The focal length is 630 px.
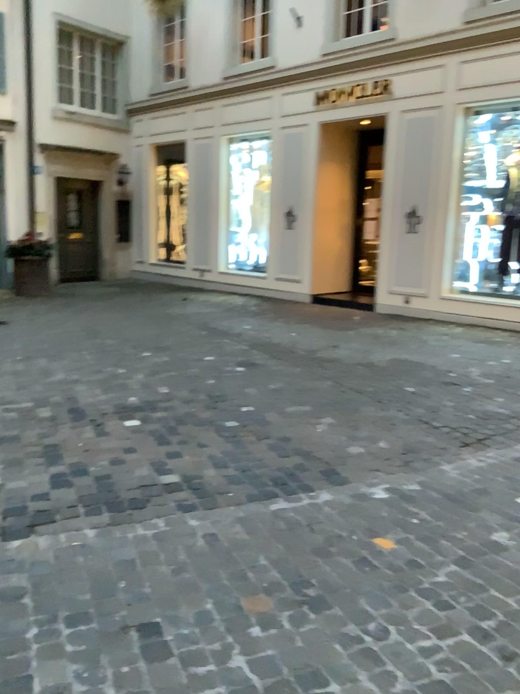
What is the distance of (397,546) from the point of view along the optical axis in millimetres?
2620

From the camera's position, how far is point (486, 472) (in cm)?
343

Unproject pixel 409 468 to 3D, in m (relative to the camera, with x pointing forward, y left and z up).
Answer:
(3.48, -0.82, -0.67)

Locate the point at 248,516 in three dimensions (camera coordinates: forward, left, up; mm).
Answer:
(2889, 50, -768)

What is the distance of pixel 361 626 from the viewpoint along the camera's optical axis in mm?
2083

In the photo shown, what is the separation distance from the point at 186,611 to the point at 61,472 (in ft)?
4.68

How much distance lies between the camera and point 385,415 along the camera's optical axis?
172 inches

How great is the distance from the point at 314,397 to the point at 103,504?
2.10m

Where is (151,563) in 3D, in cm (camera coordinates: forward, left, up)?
(247, 42, -84)

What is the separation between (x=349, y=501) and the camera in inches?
120

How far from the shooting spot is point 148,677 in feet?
6.05

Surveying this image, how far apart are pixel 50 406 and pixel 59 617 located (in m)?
2.41

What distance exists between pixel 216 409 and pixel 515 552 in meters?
2.30

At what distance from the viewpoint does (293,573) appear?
241 cm

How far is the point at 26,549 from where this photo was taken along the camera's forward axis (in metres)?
2.56

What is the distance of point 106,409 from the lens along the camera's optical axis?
4.34 metres

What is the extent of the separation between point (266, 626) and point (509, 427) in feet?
8.83
